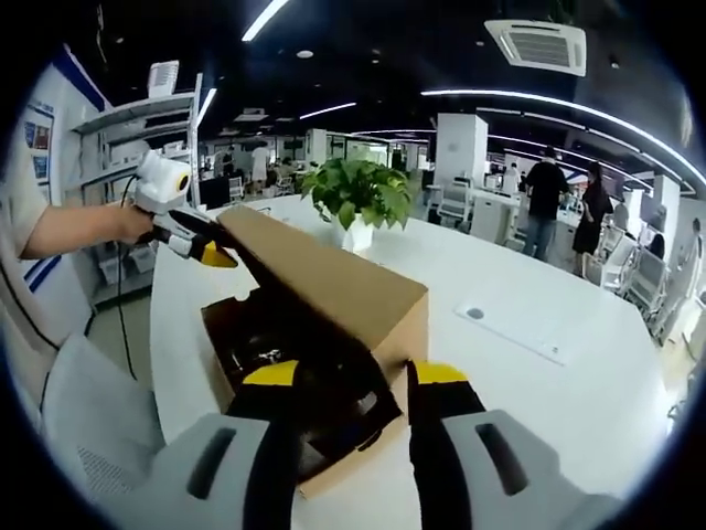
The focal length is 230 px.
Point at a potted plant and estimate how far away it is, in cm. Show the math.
Position in the image: (359, 195)
Endpoints: (336, 159), (379, 226)
Span in pixels = sqrt((379 - 336)^2 + (226 - 159)^2) = 80 px
Physical span ≈ 23.6 cm
Depth = focal length * physical span / span in pixels = 230 * 23.6 / 80 = 67.8 cm
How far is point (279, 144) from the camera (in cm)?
591.7
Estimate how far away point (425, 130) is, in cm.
513.9
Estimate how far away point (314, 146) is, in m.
5.836
